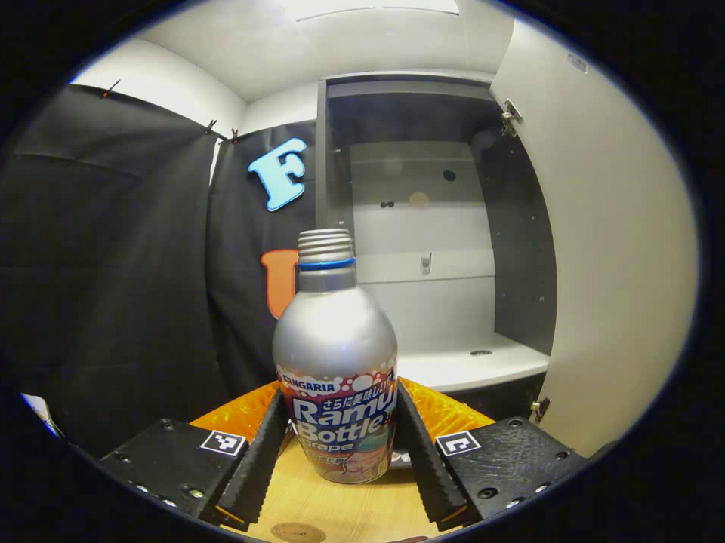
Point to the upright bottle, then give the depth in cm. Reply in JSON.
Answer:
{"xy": [336, 362], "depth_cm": 9.0}

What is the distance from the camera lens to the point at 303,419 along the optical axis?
96 mm

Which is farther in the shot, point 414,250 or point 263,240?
point 263,240

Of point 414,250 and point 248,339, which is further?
point 248,339

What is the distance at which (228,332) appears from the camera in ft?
2.589

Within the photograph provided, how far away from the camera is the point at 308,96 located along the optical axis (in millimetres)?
1235

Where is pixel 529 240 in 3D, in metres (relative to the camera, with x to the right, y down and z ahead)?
(0.318, -0.068, 0.378)

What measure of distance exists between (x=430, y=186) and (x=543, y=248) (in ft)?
1.176

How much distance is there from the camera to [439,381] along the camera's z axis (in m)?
0.313

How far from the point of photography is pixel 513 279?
1.475ft

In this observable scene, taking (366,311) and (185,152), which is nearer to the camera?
(366,311)

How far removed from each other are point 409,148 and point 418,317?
530 millimetres

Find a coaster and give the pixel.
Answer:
[298,532]

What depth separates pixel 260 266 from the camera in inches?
32.02

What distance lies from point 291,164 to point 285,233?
1.181 ft

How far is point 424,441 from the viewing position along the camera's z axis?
0.239ft

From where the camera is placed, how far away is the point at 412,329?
0.565 m

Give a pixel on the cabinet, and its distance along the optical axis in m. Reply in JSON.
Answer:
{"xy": [427, 249], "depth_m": 0.578}

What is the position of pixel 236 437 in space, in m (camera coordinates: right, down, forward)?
(-0.049, 0.076, 0.065)

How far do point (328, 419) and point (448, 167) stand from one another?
0.691 meters
